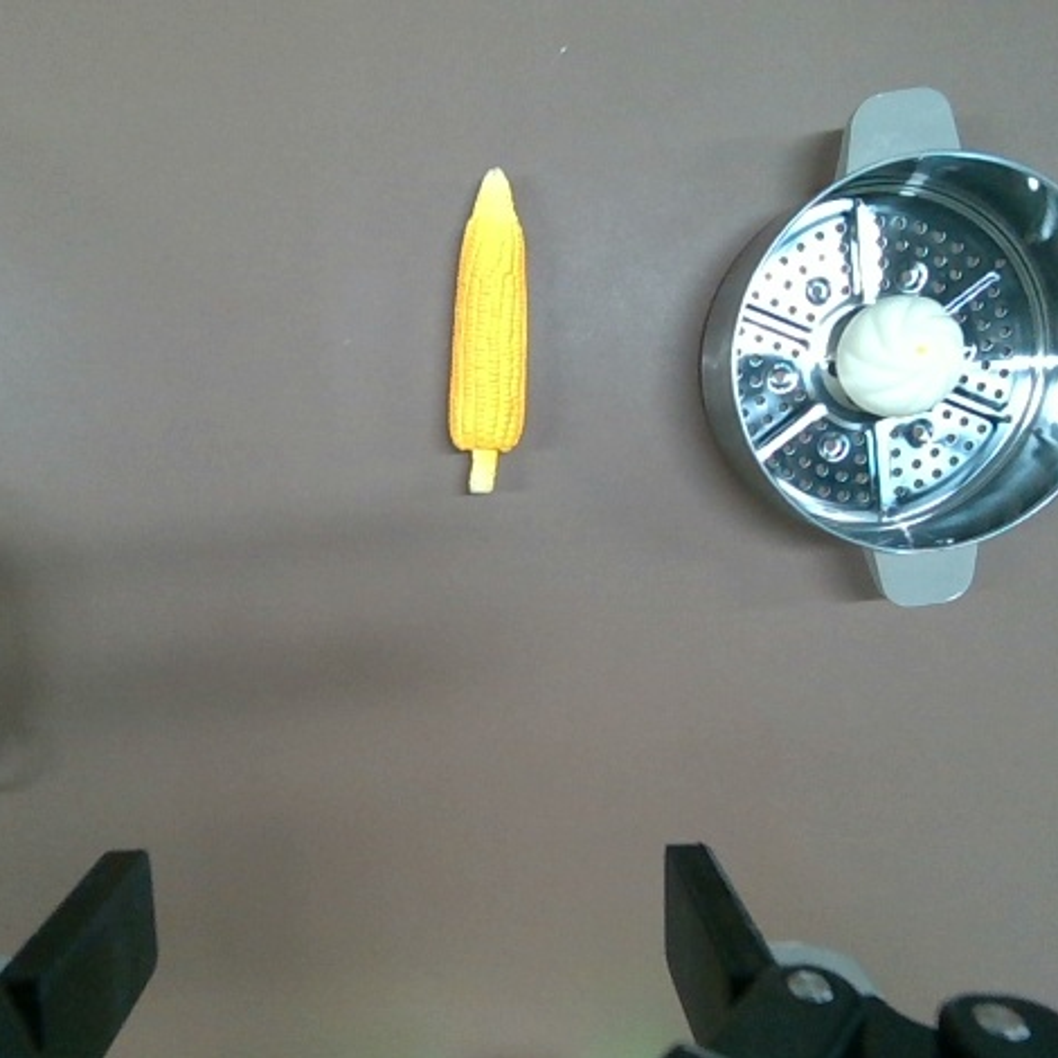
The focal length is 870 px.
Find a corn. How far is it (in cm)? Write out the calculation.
Position in the image: (491, 302)
Edge pixels: (488, 174), (488, 491)
Span in the image = 491 - 174 = 317 px
True span ≈ 20.4 cm
Distance = focal length · true span / span in the image = 870 · 20.4 / 317 = 56.0 cm
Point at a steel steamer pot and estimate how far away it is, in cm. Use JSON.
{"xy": [942, 223], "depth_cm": 57.7}
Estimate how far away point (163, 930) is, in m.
0.678
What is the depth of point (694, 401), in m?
0.602
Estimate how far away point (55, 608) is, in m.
0.635
